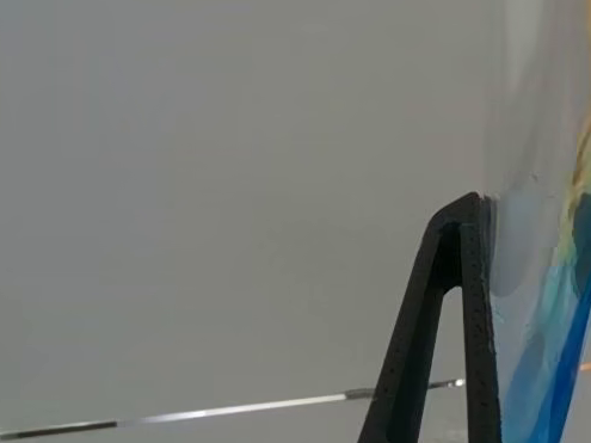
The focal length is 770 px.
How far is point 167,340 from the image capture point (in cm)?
45.0

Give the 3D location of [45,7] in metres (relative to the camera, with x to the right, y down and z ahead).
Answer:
(-0.135, -0.120, 0.481)

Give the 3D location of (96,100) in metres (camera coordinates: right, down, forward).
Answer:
(-0.108, -0.067, 0.472)

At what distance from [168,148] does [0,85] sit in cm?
9.7

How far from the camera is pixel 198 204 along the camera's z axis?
0.461 metres

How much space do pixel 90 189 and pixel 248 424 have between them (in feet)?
0.518

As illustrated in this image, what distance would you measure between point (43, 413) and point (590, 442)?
29.9 cm

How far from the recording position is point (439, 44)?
46.7 centimetres

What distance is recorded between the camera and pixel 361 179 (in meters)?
0.456

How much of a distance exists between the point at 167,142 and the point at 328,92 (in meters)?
0.096

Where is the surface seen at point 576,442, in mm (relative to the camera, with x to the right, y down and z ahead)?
(157, 125, 409)

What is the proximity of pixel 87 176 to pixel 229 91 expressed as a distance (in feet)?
0.300

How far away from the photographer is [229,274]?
0.453 metres

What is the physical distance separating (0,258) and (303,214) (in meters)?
0.164

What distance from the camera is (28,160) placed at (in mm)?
469

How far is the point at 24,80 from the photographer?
47.6 cm

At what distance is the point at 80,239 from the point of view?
46.2 centimetres

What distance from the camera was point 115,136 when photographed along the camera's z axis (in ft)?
1.539
